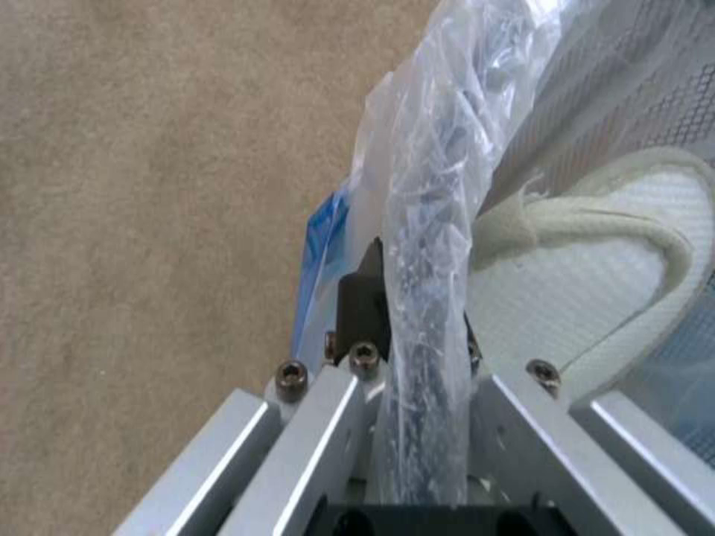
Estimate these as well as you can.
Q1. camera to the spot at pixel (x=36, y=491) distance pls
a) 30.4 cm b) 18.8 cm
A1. a

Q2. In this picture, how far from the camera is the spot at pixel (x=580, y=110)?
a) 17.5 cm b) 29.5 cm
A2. a

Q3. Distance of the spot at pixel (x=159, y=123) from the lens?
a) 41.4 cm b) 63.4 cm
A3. a

